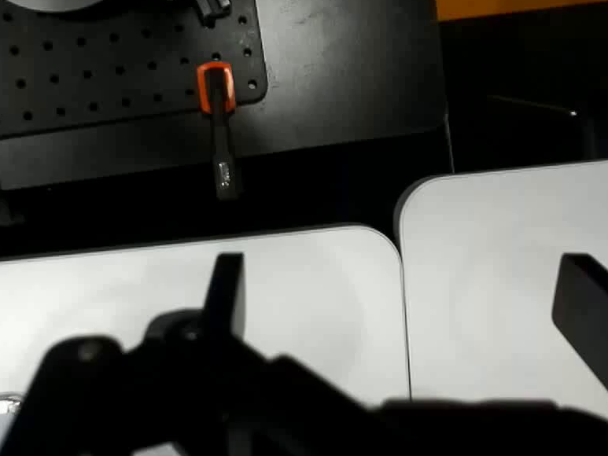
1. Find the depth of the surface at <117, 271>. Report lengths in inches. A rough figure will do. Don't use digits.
twenty-three inches
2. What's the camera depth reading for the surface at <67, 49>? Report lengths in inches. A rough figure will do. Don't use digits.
eighteen inches
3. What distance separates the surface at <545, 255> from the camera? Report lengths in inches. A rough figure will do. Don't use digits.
twenty-five inches
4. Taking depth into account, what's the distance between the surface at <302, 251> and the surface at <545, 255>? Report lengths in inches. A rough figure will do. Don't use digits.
eleven inches
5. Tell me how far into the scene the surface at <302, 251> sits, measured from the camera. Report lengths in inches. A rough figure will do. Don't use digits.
twenty-four inches
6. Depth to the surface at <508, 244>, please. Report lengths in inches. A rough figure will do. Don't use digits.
twenty-five inches
